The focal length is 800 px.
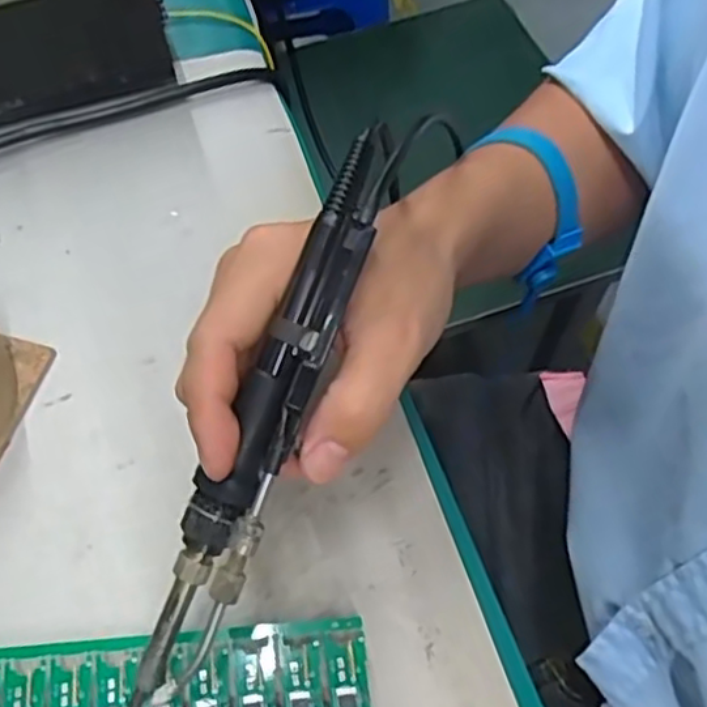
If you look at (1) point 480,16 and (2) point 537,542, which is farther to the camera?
(1) point 480,16

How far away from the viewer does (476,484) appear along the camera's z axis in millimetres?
567

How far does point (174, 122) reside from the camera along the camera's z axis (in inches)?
17.32

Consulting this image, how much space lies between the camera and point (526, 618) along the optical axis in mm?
520

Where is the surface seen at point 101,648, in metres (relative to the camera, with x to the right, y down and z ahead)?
(-0.094, 0.110, 0.286)

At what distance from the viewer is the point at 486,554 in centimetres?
54.0

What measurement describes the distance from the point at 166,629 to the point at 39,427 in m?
0.124

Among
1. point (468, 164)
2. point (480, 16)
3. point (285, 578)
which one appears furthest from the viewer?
point (480, 16)

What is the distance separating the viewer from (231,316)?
27.2cm

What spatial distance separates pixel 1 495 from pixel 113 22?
0.244 meters

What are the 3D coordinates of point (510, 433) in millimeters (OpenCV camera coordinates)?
(112, 59, 592)

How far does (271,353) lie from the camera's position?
27.2 centimetres

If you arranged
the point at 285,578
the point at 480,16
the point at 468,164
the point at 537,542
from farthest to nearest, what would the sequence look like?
1. the point at 480,16
2. the point at 537,542
3. the point at 468,164
4. the point at 285,578

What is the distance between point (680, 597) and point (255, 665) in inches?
7.78

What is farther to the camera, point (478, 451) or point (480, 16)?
point (480, 16)

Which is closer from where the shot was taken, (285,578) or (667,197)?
(285,578)

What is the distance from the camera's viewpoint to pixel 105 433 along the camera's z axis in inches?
13.66

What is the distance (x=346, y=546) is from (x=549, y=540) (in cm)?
25.6

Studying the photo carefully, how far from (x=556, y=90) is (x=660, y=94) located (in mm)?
66

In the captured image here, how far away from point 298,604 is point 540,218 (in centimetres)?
21.2

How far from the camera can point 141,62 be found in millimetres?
431

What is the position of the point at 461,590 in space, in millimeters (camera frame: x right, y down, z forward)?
(42, 94, 318)

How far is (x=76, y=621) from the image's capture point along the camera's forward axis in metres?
0.304
